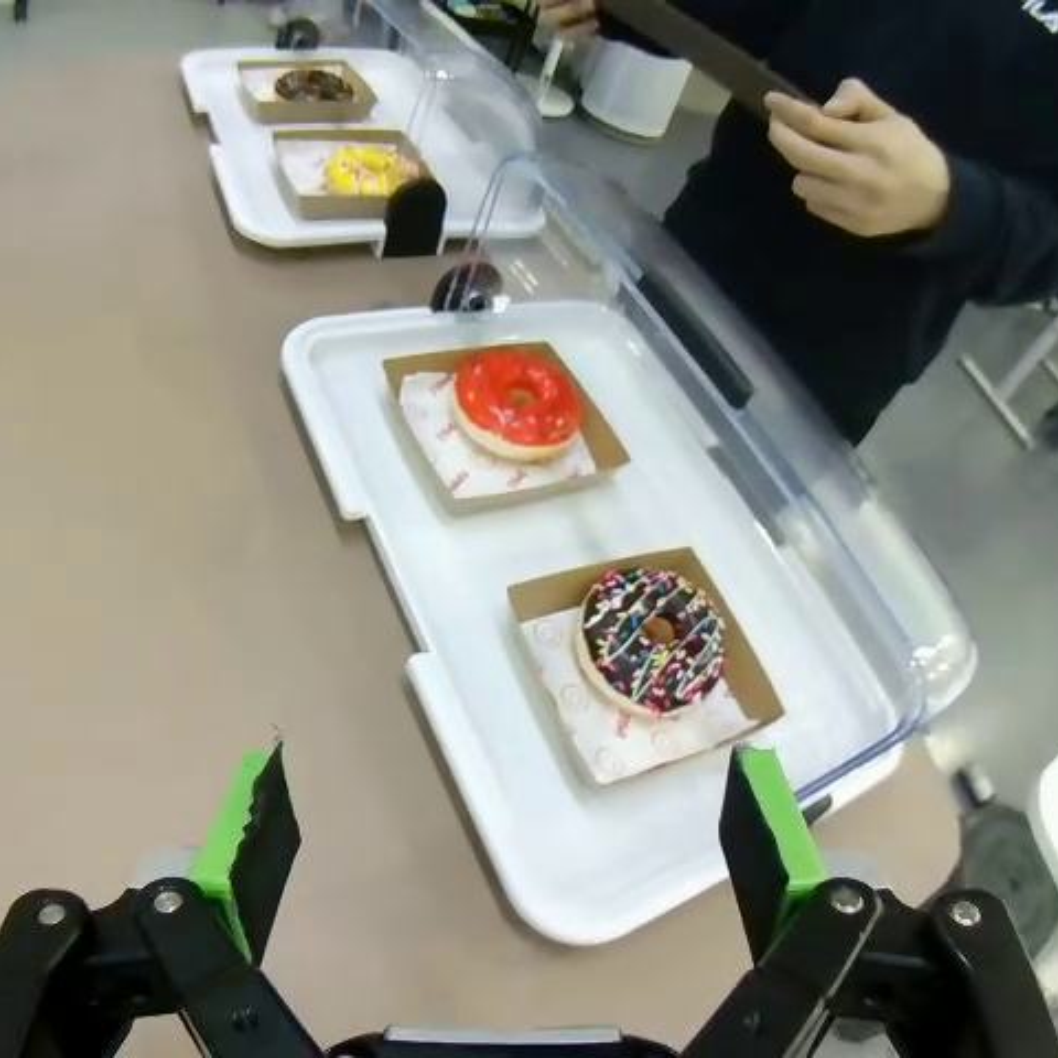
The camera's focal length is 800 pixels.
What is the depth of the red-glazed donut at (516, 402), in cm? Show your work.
Real span ≈ 9.1 cm
Edges: (455, 403), (580, 403)
Span in the image = 580 - 455 = 125 px
Depth = focal length · real span / span in the image = 800 · 9.1 / 125 = 58.2 cm
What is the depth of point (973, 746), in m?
1.757
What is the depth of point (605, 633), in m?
0.456
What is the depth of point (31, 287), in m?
0.550
